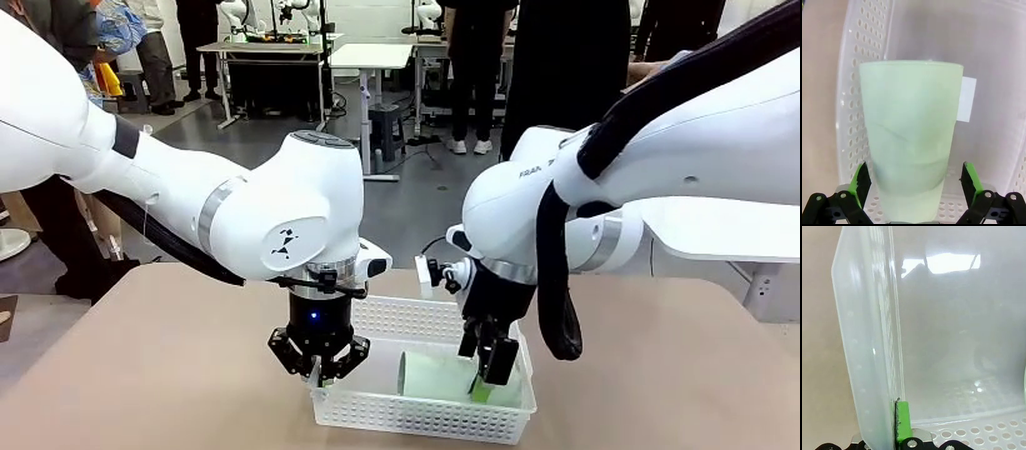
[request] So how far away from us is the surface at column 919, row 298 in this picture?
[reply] 164 mm
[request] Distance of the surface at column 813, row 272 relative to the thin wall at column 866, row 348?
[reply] 102 mm
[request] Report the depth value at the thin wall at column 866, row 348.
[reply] 89 mm
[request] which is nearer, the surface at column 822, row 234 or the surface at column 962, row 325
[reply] the surface at column 822, row 234
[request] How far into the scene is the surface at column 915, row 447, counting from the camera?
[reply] 94 mm
